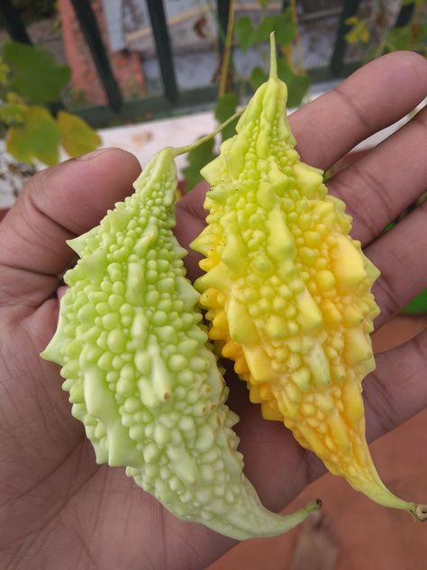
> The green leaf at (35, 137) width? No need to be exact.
~4 cm
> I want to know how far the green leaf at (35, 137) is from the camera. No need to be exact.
~58 cm
